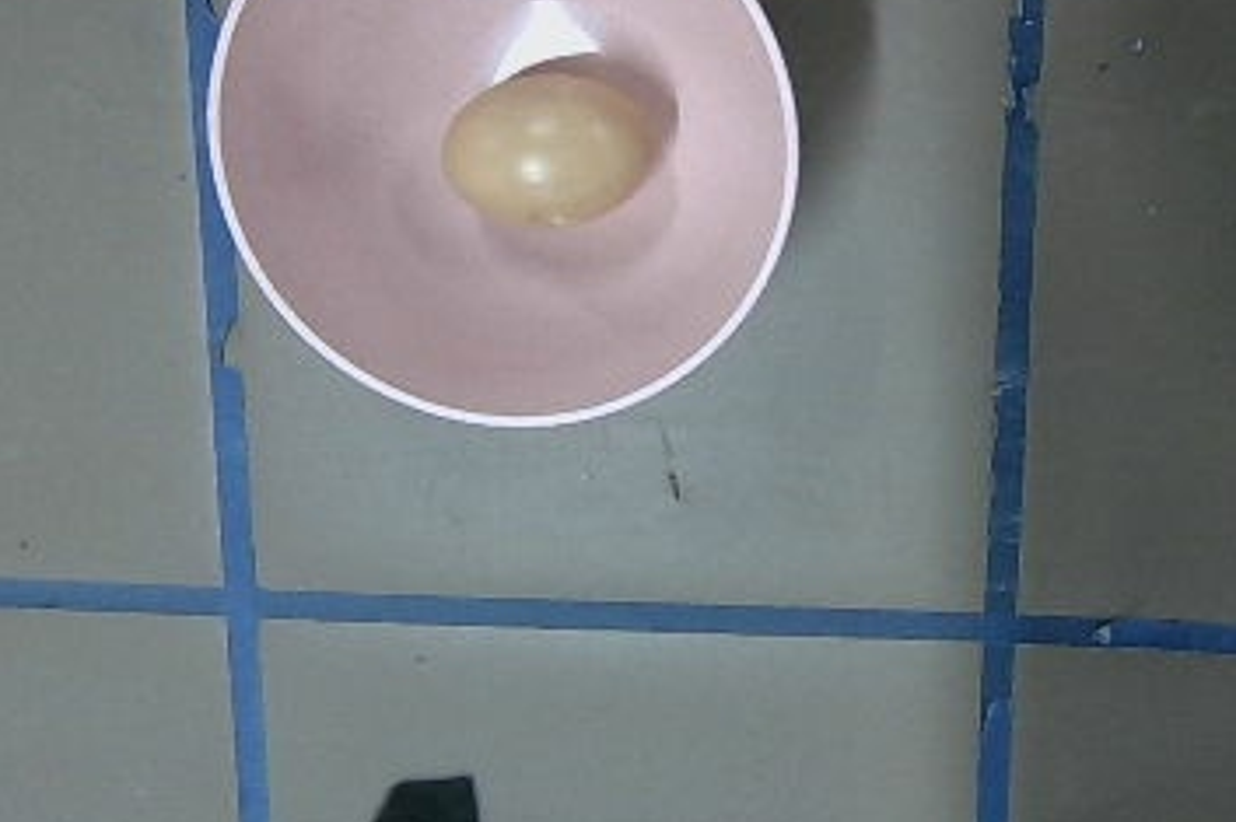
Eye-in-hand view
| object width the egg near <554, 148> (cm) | 5.8 |
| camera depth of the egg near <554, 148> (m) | 0.435 |
